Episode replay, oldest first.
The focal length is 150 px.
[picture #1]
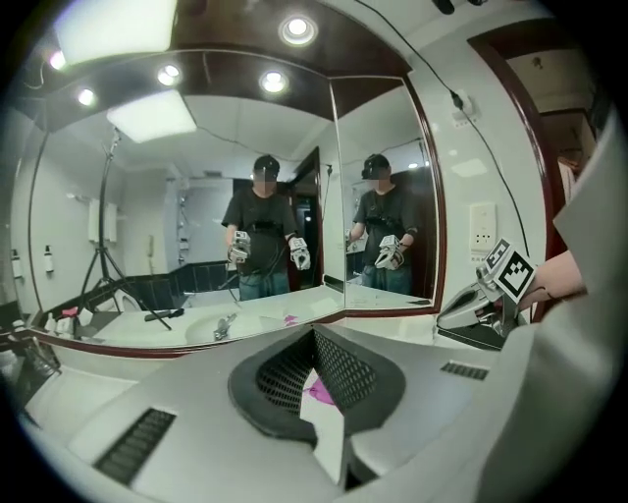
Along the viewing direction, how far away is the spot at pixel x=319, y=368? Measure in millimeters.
92 mm
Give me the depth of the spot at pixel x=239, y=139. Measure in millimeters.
1139 mm
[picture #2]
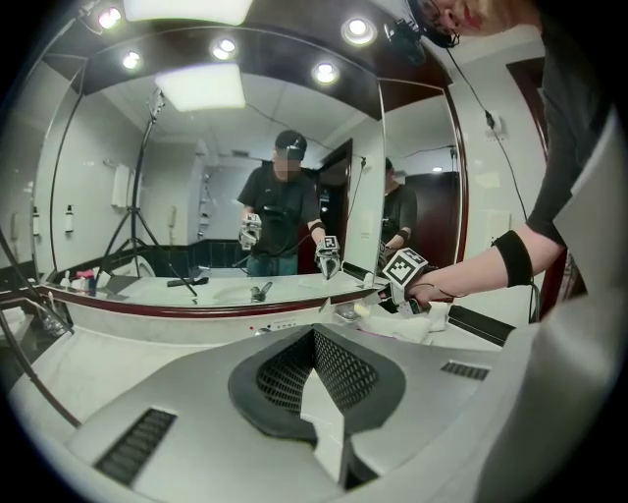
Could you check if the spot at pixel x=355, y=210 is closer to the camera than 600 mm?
No
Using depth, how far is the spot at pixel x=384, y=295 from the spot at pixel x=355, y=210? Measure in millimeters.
877 mm
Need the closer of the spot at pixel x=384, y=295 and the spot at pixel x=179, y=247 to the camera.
The spot at pixel x=384, y=295
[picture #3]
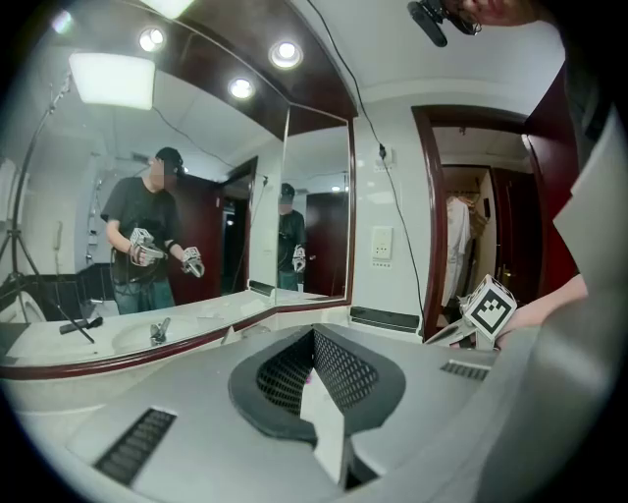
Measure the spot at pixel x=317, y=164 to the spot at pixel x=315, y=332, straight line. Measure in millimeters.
1014 mm
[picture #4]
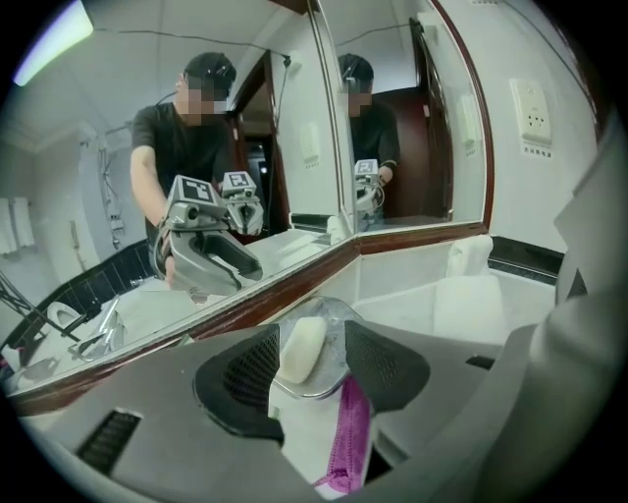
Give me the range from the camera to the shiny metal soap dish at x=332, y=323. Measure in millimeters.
144 mm
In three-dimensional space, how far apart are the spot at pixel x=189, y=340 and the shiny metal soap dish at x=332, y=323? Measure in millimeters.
126 mm
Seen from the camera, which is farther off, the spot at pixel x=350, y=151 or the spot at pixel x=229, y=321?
The spot at pixel x=350, y=151
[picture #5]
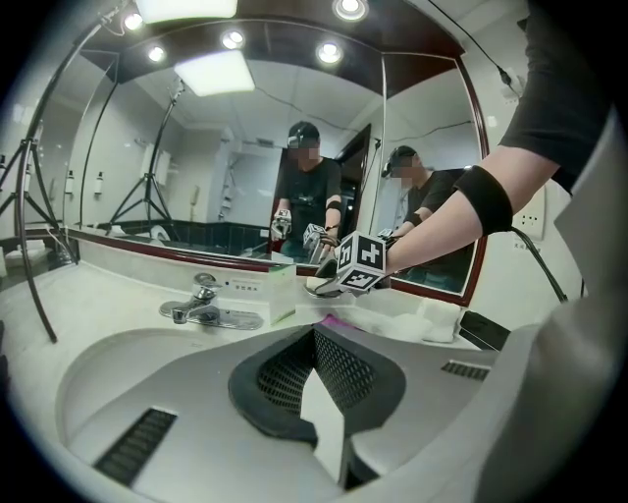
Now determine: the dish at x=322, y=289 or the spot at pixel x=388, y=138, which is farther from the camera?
The spot at pixel x=388, y=138
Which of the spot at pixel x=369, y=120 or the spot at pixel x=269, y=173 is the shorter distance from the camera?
The spot at pixel x=369, y=120
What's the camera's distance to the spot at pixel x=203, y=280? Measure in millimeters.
275 mm
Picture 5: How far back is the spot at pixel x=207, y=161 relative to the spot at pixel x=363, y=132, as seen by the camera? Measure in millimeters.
389 mm
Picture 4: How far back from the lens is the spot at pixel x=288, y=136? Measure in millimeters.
623 mm
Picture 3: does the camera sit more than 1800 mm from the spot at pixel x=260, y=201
No
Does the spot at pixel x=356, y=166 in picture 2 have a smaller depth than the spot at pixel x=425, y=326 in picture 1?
No
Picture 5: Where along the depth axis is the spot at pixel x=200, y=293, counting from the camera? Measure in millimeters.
265 mm
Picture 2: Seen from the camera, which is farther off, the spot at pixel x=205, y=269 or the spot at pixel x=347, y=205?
The spot at pixel x=205, y=269
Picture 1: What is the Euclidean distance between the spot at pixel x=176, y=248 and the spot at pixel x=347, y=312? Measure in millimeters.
2164 mm
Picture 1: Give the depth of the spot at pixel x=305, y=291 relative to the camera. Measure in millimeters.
1103 mm
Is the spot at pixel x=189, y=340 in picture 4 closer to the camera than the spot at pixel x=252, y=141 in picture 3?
Yes
